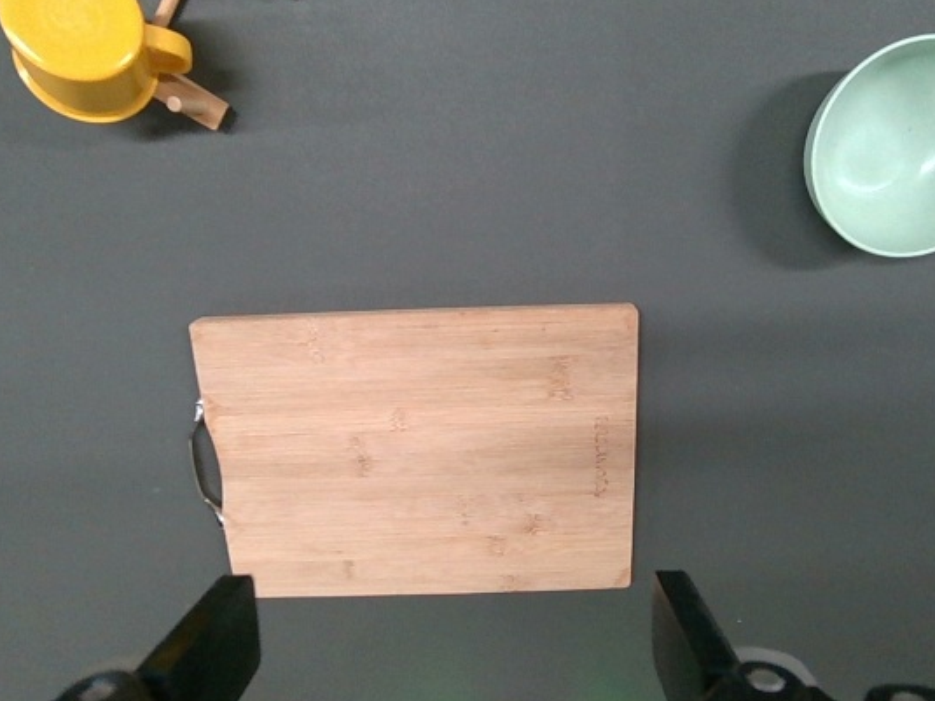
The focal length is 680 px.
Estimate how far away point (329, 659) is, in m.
0.596
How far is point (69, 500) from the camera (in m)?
0.550
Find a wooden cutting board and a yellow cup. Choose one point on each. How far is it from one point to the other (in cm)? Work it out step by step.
Wooden cutting board: pixel (422, 450), depth ≈ 52.4 cm
Yellow cup: pixel (88, 55), depth ≈ 36.0 cm
Offset across the image ≈ 28.3 cm
Depth offset = 52.4 - 36.0 = 16.4 cm
Total distance = √(offset across the image² + depth offset²) = √(28.3² + 16.4²) = 32.7 cm
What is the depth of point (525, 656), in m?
0.596
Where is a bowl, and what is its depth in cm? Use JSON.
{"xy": [916, 142], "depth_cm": 46.2}
